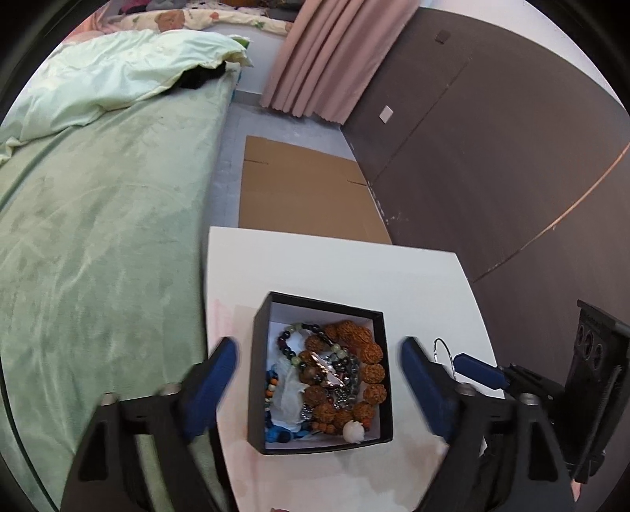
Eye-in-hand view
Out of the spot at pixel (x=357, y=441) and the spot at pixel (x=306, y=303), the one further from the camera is the spot at pixel (x=306, y=303).
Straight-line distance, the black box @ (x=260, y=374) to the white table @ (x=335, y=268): 16.7 cm.
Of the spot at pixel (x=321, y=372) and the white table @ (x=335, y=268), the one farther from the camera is the white table @ (x=335, y=268).
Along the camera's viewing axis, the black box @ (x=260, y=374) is 15.2 cm out.
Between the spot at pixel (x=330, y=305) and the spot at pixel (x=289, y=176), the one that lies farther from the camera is the spot at pixel (x=289, y=176).
